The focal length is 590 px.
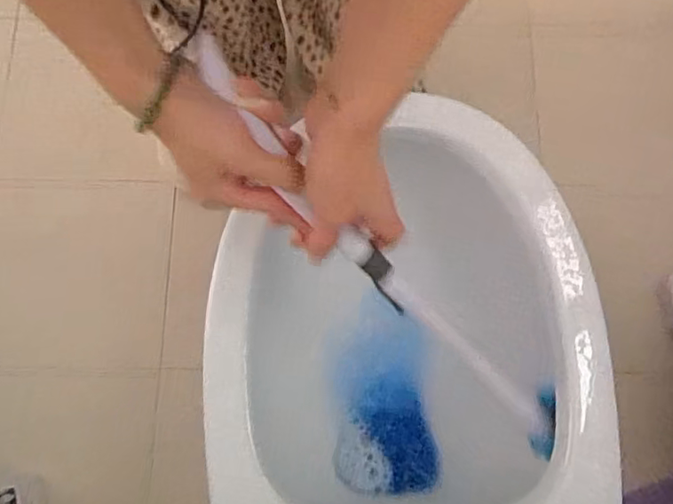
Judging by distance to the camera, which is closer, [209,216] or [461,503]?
[461,503]

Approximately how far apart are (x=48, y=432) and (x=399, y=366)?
57.1cm

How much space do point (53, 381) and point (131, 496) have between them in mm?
228

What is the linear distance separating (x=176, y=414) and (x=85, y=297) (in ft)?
0.854

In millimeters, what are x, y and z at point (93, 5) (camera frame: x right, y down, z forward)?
(-132, -133, 318)

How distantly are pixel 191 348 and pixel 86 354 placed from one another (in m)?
0.176

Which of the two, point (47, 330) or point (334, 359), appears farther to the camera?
point (47, 330)

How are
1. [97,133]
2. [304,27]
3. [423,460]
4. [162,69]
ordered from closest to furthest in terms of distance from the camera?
[162,69]
[423,460]
[304,27]
[97,133]

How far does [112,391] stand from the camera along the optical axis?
949mm

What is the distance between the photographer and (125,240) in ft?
3.408

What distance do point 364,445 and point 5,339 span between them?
24.54 inches

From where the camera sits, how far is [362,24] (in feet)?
1.090

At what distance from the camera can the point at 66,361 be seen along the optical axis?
0.951 meters

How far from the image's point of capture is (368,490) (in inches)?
24.81

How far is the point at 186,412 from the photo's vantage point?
3.072 ft

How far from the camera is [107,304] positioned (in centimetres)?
100.3

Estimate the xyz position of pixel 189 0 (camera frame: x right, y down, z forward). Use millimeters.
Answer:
(-172, -295, 688)

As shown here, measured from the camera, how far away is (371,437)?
65.3 centimetres

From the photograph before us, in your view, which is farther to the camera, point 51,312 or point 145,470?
point 51,312

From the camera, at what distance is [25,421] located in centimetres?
88.9

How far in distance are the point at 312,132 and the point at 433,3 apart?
10.7 cm

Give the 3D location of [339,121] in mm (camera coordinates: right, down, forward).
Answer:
(2, -78, 347)

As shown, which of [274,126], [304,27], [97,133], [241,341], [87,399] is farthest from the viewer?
[97,133]
